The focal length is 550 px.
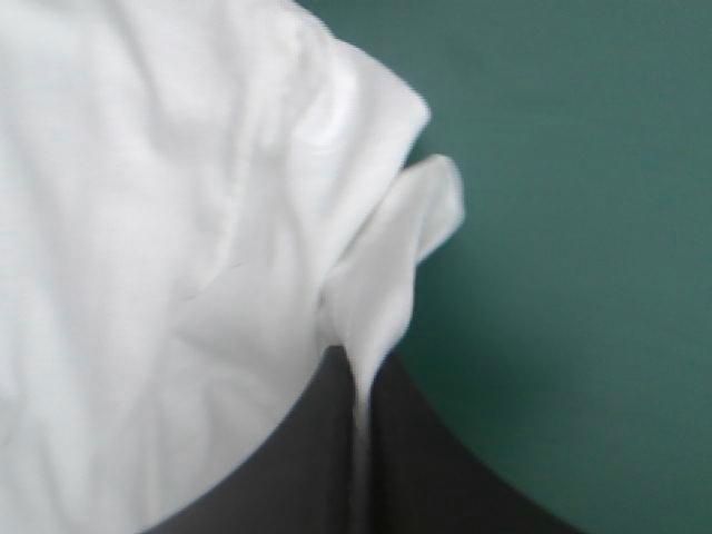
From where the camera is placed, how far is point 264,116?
199 millimetres

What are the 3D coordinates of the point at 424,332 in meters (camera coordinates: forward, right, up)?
(0.189, 0.024, -0.031)

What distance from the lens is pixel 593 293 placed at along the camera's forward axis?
7.16 inches

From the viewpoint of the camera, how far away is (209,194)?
0.661ft

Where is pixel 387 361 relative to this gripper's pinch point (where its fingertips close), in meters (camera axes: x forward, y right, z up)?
(-0.013, 0.005, 0.008)

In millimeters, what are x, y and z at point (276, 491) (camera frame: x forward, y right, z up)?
(68, -10, -31)

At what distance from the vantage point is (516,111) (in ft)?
0.619

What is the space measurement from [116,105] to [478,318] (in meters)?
0.154

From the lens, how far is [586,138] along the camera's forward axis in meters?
0.185

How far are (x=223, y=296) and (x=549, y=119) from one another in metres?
0.127

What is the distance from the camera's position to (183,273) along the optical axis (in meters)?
0.198

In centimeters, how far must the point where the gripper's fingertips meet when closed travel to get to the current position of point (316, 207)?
7.1

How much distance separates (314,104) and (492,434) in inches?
4.99

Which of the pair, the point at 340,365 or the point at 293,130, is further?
the point at 293,130

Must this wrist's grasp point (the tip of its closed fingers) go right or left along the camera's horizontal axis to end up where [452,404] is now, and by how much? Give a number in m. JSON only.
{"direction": "right", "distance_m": 0.032}

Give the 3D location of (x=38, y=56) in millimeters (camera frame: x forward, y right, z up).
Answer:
(208, -118, 69)

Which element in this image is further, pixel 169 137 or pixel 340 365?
pixel 169 137

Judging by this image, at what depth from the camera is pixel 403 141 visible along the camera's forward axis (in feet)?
0.592

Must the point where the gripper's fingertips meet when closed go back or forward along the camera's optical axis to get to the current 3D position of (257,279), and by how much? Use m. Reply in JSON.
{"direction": "forward", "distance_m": 0.064}

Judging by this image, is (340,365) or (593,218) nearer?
(340,365)

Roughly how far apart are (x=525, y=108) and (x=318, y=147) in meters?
0.072

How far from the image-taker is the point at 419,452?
0.078m

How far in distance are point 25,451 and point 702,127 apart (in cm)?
25.4

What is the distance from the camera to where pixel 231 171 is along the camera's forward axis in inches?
7.90

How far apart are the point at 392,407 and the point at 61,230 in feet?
0.532
